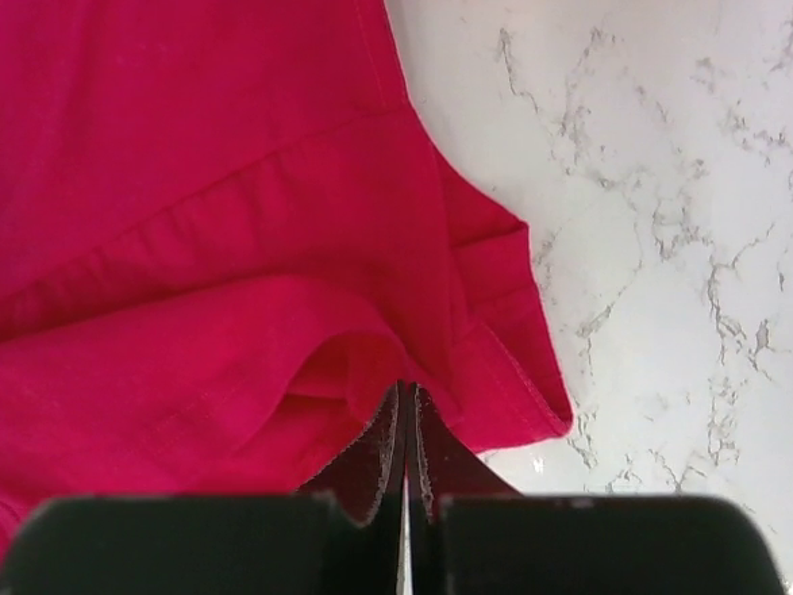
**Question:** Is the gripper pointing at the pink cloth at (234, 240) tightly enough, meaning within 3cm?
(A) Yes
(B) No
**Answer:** (B) No

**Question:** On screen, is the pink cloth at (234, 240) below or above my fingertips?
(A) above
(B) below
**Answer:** (A) above

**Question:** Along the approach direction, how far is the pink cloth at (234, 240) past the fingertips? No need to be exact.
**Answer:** 6cm

